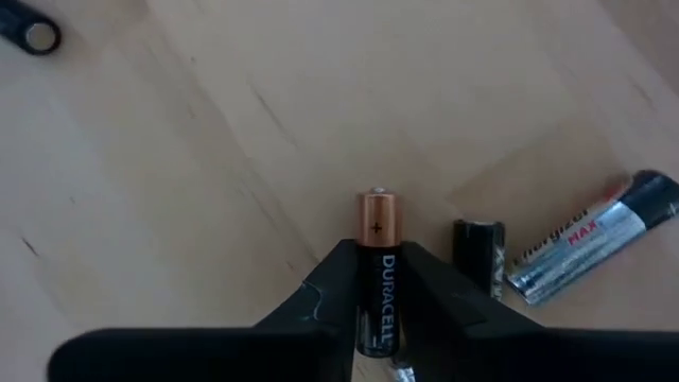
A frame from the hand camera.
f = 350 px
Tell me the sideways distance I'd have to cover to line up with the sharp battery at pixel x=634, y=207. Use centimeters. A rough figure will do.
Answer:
7 centimeters to the right.
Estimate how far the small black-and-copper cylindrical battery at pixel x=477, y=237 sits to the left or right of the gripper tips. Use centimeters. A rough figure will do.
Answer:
3 centimeters to the right.
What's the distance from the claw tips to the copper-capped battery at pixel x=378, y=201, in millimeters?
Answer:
Roughly 23 millimeters.
